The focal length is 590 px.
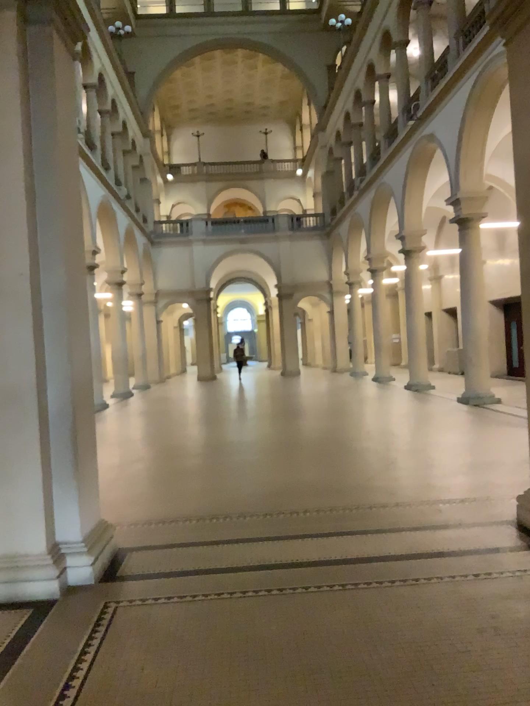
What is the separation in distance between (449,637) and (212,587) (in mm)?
1502

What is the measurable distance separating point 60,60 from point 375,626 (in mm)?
4255

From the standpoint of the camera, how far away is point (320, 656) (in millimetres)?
2932

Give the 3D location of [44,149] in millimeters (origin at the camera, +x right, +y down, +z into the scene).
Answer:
(-1510, -1351, 4066)

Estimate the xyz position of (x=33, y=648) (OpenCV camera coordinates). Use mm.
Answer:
(-1229, 1615, 3152)

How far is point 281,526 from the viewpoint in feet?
16.4

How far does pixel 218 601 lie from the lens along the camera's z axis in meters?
3.62

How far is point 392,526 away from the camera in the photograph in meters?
4.89

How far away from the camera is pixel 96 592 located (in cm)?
383

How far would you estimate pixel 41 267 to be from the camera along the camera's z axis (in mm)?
4051

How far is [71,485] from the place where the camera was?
425 cm

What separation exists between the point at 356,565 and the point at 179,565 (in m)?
1.25

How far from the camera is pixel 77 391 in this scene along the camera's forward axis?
424cm

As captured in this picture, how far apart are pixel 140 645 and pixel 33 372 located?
1896 mm

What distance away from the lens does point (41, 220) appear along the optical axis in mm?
4051

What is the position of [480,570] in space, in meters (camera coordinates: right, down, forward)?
(1.43, 1.49, 3.90)
